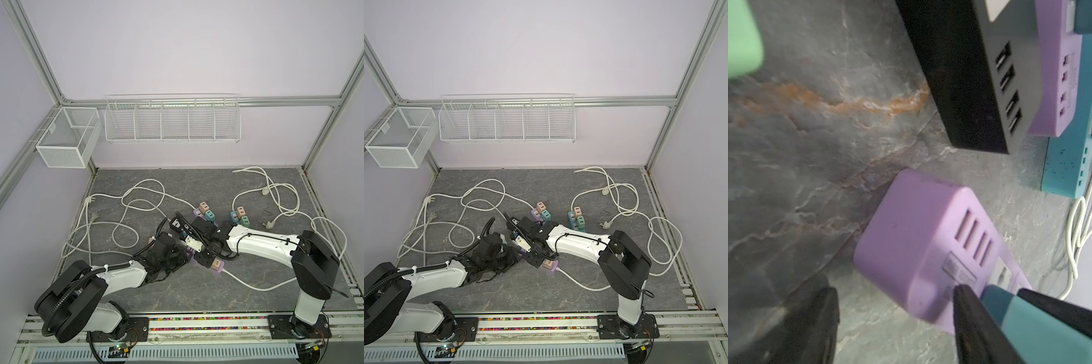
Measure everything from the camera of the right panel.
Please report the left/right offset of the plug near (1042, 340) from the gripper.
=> right 2.5 in
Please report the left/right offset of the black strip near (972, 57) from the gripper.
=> right 1.3 in
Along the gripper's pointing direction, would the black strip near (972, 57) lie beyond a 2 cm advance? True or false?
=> true
